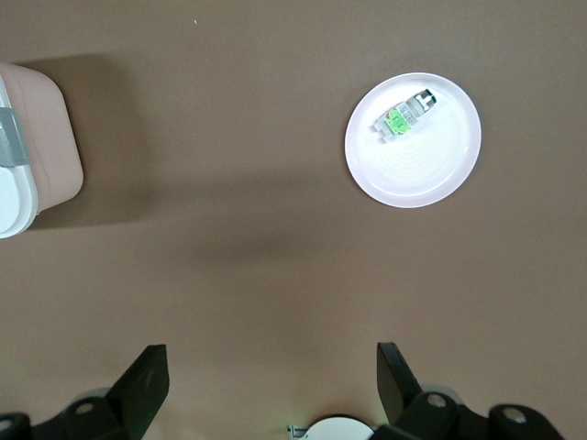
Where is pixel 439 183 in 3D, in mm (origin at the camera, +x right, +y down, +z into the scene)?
(210, -55, 515)

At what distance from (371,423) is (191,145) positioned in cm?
58.7

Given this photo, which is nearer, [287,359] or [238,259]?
[238,259]

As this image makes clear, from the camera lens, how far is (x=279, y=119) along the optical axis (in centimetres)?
51.6

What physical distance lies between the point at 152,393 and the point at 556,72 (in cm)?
58.0

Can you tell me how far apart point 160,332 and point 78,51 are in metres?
0.472

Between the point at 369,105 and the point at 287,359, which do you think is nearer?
the point at 369,105

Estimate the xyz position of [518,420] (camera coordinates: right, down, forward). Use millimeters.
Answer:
(58, 52, 92)

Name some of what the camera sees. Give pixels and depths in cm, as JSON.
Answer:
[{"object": "pink plate", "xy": [417, 175], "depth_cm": 51.6}, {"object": "box", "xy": [32, 175], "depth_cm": 43.9}, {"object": "small component", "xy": [403, 114], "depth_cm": 46.9}]

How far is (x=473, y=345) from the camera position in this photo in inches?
23.12

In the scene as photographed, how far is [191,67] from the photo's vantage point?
50.7cm

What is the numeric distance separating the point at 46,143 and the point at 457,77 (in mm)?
563

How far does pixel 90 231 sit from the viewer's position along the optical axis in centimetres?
59.6

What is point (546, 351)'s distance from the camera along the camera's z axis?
1.895 feet

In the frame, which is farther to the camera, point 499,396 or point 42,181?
point 499,396

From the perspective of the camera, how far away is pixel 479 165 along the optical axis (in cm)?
50.6

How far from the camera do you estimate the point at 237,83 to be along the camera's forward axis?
1.665 feet

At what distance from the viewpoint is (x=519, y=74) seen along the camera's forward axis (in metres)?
0.469
